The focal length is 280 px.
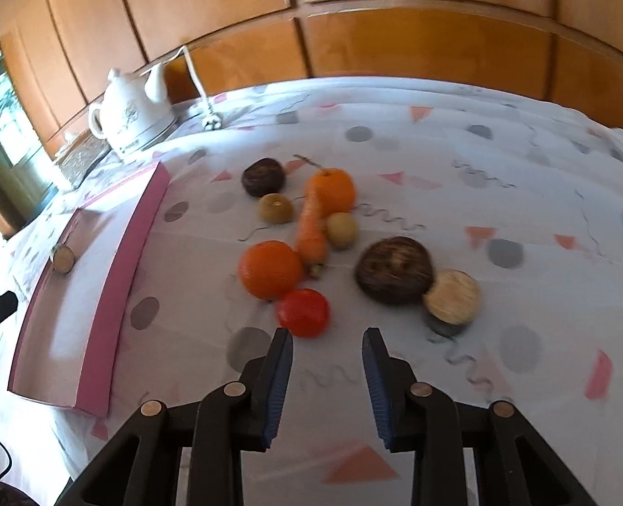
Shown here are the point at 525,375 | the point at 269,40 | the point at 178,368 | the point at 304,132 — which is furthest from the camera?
the point at 269,40

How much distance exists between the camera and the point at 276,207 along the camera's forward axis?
217 mm

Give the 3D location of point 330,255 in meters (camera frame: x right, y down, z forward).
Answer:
(0.013, 0.002, 0.196)

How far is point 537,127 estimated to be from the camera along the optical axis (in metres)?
0.210

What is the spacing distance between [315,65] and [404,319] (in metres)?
0.416

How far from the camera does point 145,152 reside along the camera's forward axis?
0.407 m

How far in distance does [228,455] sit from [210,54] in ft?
1.881

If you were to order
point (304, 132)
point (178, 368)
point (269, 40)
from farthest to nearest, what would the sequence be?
point (269, 40)
point (304, 132)
point (178, 368)

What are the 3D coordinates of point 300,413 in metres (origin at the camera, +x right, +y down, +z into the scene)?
(-0.007, 0.084, 0.130)

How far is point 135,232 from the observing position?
232 millimetres

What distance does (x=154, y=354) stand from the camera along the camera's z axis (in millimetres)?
168

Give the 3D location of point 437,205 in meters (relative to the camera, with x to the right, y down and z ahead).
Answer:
(0.100, -0.039, 0.208)

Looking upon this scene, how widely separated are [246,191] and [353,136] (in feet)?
0.430

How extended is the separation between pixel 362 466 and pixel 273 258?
125 millimetres

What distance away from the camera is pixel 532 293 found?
0.140 m

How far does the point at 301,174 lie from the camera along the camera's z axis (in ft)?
0.874

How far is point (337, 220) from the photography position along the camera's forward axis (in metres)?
0.190

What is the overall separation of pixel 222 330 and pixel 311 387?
0.070 metres

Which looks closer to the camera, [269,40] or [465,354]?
[465,354]

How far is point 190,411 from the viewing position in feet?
0.225

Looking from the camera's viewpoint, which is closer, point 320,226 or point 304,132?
point 320,226

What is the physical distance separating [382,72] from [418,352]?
0.396m

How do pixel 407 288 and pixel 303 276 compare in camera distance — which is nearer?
pixel 407 288
